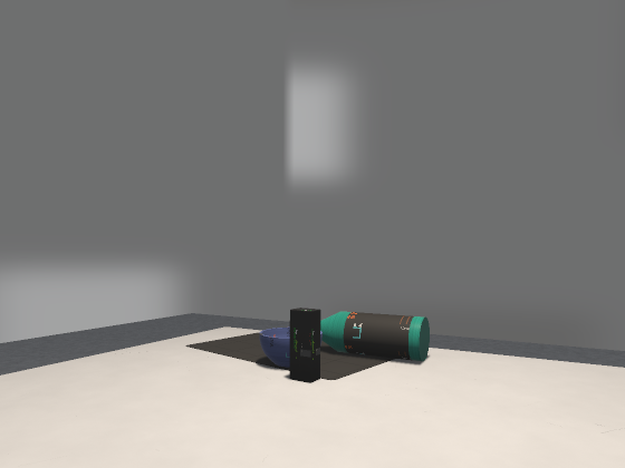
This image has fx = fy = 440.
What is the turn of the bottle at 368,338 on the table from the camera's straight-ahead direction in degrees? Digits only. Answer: 62
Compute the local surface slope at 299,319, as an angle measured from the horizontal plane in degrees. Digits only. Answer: 90
